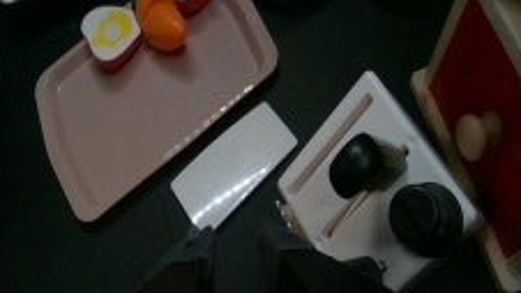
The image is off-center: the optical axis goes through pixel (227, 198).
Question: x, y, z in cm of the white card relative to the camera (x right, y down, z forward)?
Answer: (0.8, -2.3, 32.8)

